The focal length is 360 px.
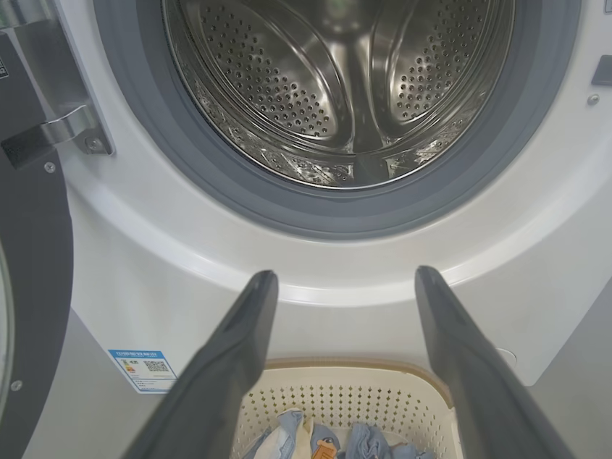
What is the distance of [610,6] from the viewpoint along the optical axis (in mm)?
200

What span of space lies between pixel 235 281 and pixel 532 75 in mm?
321

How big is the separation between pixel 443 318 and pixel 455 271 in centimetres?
29.8

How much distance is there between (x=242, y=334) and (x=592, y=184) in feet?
1.065

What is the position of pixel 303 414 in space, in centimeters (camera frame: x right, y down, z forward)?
(-0.2, 22.3, 44.2)

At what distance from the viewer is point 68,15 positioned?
0.238 metres

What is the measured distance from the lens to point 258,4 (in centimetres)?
47.6

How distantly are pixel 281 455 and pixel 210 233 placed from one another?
0.254 m

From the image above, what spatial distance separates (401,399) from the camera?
0.429m

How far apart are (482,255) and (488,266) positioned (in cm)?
1.2

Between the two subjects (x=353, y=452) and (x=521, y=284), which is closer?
(x=521, y=284)

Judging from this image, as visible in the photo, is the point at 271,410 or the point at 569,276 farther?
the point at 271,410

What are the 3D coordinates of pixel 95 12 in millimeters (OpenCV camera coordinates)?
(-134, -139, 234)

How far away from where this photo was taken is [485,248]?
0.336 meters

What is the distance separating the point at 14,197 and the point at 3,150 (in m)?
0.028

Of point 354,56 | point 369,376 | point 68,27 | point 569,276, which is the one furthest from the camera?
point 354,56

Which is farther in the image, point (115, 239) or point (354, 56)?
point (354, 56)

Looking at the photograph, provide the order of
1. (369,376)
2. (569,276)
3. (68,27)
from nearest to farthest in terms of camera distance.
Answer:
(68,27)
(569,276)
(369,376)

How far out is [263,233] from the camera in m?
0.352

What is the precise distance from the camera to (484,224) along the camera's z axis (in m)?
0.322

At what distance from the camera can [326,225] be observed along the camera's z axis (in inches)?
13.50

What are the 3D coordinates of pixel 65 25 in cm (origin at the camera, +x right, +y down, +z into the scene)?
(-15.7, -13.3, 24.2)

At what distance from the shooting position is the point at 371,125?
54.7cm
